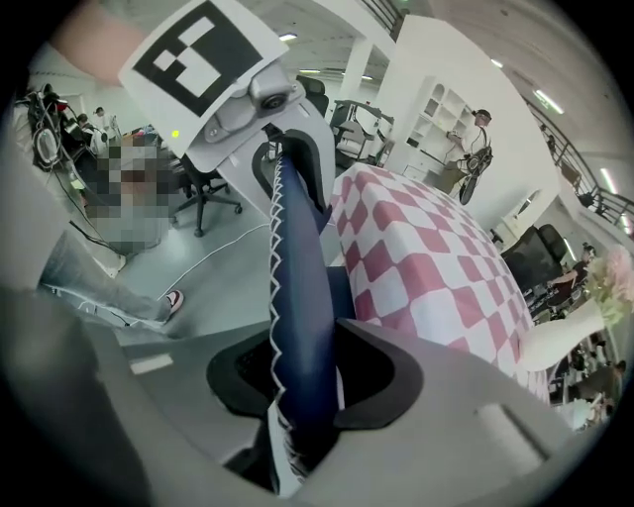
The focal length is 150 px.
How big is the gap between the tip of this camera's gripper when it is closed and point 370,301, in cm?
23.3

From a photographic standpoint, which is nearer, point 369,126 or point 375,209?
point 375,209

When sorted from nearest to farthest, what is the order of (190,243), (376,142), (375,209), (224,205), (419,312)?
(419,312) < (375,209) < (190,243) < (224,205) < (376,142)

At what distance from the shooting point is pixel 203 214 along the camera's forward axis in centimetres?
106.1

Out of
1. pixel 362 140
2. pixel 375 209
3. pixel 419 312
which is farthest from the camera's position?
pixel 362 140

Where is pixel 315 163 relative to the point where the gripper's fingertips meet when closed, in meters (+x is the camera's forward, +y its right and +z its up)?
(0.023, 0.006, 0.133)

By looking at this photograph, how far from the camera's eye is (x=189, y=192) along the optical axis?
111.6 cm

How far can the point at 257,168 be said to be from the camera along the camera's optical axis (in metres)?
0.113

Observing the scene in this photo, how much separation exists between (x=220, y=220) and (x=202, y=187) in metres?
0.328

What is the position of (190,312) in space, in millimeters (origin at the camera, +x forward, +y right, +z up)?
(644, -707, -360)

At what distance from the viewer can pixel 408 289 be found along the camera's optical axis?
0.660 ft

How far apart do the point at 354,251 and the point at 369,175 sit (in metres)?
0.207

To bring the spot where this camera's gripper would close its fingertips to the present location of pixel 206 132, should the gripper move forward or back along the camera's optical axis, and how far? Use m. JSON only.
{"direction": "back", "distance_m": 0.032}

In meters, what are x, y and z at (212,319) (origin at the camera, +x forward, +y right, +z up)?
(0.663, -0.566, -0.387)

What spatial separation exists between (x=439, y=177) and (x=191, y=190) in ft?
10.720

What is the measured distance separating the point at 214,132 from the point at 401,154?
2.551 metres

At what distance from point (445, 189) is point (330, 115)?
2.067 meters

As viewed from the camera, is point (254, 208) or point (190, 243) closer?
point (190, 243)

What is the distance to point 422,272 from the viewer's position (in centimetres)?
19.3

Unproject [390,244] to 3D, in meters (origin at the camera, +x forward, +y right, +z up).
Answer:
(0.250, 0.133, 0.008)

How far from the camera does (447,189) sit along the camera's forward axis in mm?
1781

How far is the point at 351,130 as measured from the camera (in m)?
1.223

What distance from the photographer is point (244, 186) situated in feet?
0.374

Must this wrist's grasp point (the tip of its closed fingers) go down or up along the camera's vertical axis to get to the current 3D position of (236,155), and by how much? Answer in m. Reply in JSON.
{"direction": "up", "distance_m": 0.125}

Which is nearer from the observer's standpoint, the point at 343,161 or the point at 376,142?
the point at 343,161

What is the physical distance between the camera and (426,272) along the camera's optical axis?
0.191 meters

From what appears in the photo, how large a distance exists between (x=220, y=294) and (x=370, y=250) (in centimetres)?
85.1
